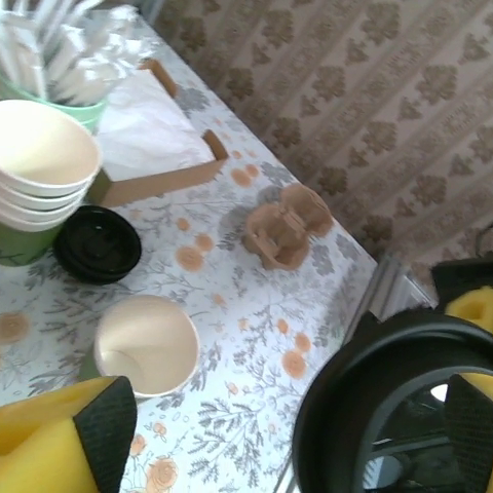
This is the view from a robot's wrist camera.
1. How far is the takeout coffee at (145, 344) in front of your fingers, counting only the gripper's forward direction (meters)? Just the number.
0.248
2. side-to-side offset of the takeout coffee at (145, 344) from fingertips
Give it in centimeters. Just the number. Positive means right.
-14.0
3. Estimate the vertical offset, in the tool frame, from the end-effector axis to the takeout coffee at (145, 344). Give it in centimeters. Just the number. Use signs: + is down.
19.1
